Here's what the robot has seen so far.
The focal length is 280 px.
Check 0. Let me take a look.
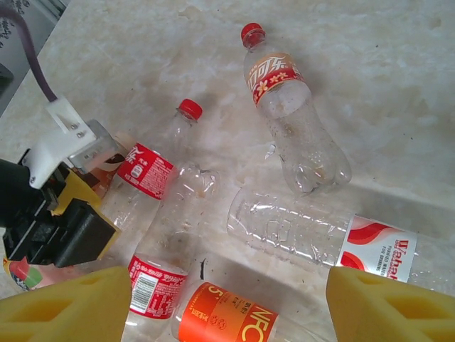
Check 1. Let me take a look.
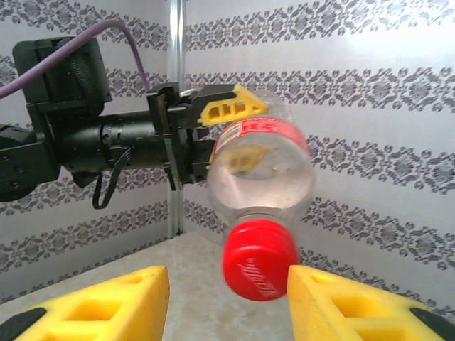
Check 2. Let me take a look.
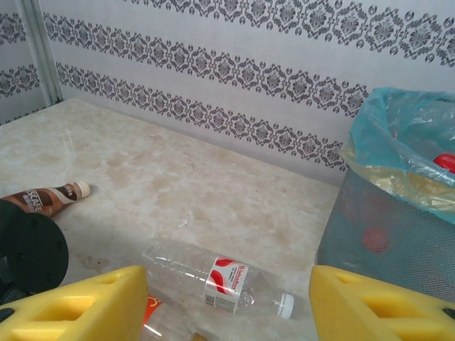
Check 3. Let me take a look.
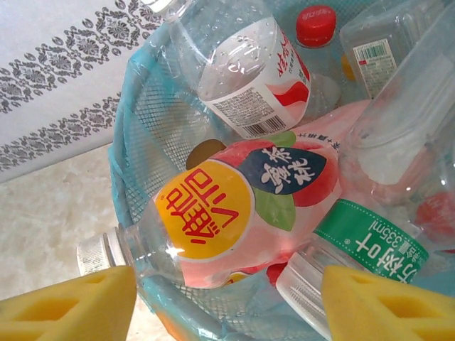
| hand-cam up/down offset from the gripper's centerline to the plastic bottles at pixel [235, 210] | 0.008 m up. |
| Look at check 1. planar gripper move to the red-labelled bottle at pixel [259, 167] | 0.017 m to the right, 0.009 m up. |
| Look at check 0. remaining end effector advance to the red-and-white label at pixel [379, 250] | 0.097 m. |
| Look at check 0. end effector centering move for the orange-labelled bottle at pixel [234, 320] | 0.006 m to the right, 0.142 m down. |
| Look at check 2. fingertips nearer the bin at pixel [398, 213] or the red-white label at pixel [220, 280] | The bin. |
